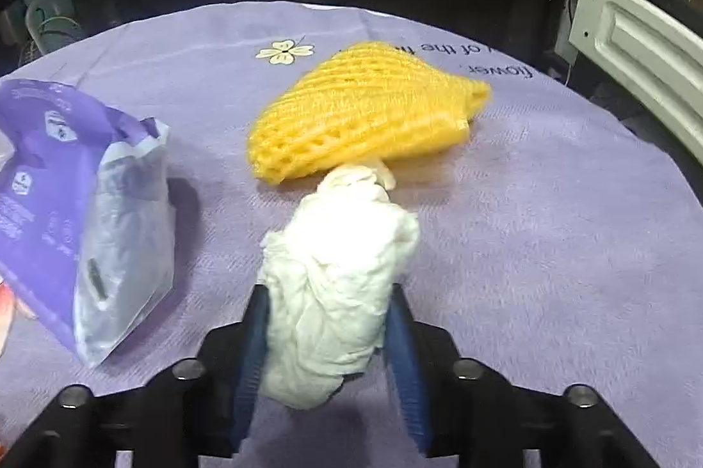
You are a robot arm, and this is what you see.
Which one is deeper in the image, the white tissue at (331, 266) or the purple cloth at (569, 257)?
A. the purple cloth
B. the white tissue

A

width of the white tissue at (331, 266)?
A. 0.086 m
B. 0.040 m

B

